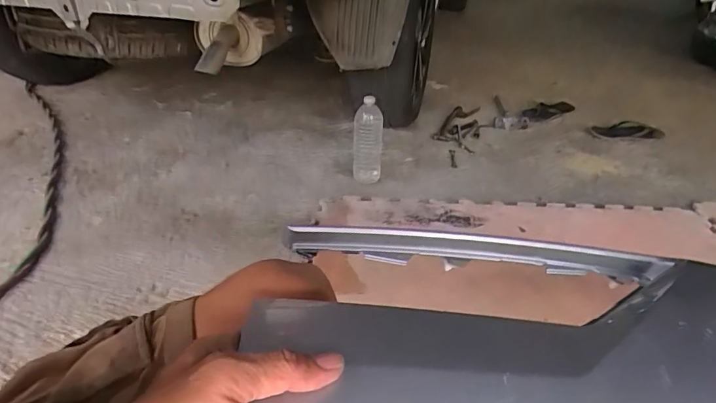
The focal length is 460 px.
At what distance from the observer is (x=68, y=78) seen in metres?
1.958

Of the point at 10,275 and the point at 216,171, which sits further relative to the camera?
the point at 216,171

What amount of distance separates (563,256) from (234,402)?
1.113 feet

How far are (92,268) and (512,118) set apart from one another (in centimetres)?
148.8

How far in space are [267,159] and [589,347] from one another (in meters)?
1.317

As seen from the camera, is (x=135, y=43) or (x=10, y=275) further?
(x=135, y=43)

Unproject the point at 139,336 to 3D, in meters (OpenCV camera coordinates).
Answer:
(-0.154, 0.095, 0.324)

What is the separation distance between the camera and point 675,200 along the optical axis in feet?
4.568

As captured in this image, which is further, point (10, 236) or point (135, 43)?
point (135, 43)

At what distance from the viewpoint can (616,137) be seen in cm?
173.3

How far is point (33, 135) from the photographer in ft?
5.309

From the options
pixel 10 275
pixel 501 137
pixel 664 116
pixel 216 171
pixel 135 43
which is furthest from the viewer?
pixel 664 116

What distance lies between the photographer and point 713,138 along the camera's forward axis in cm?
172.1

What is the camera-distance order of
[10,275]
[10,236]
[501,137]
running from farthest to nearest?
1. [501,137]
2. [10,236]
3. [10,275]

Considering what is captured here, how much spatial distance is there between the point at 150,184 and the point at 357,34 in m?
0.765

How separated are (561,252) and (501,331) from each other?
6.56 inches

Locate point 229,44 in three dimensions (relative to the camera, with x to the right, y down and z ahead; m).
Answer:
(-0.343, -0.418, 1.223)

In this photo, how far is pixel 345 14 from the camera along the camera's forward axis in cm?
131.3

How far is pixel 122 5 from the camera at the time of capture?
3.314 feet

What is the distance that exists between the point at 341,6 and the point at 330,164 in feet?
1.515

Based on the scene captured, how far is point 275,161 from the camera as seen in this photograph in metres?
1.498

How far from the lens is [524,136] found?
5.573 feet

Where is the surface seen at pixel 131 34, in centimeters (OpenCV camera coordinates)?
(-64.5, -47.6, 130.6)
